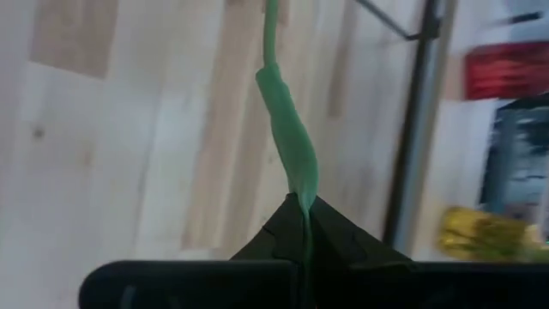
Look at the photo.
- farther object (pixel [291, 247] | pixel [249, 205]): pixel [249, 205]
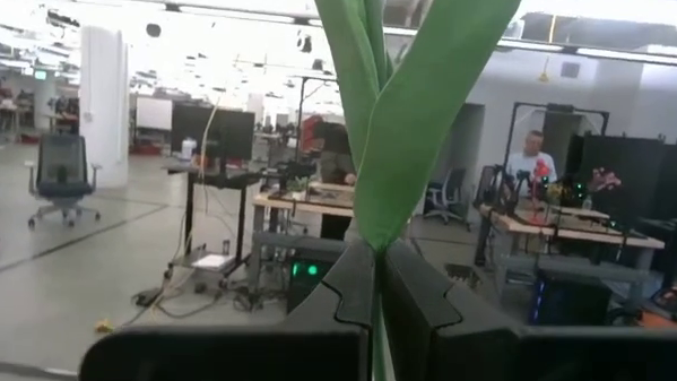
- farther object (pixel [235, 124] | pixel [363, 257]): pixel [235, 124]
